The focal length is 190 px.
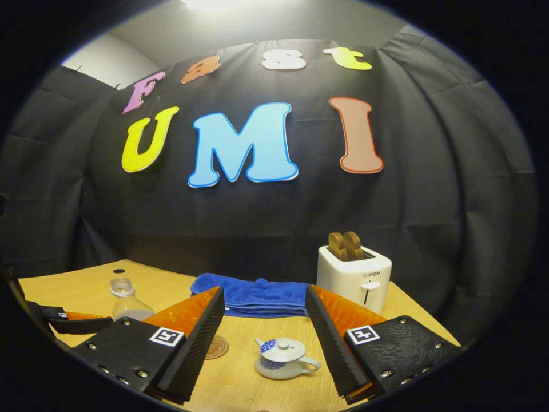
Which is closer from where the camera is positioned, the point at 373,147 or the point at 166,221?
the point at 373,147

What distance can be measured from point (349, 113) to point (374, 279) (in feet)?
1.897

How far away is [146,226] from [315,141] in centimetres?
69.0

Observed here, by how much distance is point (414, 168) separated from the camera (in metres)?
0.471

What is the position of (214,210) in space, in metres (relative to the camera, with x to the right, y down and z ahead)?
(-0.186, 0.015, 0.543)

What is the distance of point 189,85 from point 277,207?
0.750m

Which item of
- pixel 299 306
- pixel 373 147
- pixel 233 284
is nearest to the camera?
pixel 299 306

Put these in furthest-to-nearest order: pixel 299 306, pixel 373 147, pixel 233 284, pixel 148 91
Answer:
1. pixel 148 91
2. pixel 373 147
3. pixel 233 284
4. pixel 299 306

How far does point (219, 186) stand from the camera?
1.776ft

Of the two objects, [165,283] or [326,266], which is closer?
[326,266]

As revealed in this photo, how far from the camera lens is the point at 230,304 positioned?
1.210ft

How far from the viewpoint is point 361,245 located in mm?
511

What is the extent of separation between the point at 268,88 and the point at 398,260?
2.723 ft

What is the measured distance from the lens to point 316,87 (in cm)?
54.3

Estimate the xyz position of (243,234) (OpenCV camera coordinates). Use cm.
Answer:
(-9.1, 9.6, 53.5)

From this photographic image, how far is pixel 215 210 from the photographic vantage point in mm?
542

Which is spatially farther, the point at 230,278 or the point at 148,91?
the point at 148,91

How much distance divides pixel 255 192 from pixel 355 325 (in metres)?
0.482

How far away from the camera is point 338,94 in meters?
0.532

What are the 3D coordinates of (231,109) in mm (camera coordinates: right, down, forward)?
(-149, -399, 560)

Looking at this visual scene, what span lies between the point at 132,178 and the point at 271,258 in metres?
0.641

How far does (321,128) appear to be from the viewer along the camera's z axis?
0.526m

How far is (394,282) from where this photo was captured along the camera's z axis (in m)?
0.468
